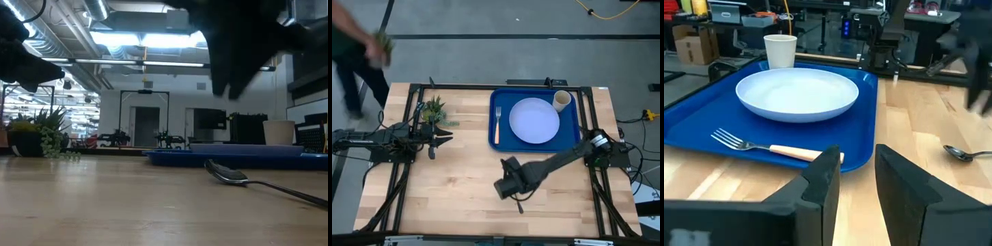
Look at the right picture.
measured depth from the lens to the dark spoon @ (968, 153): 38.2 centimetres.
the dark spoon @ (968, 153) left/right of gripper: Right.
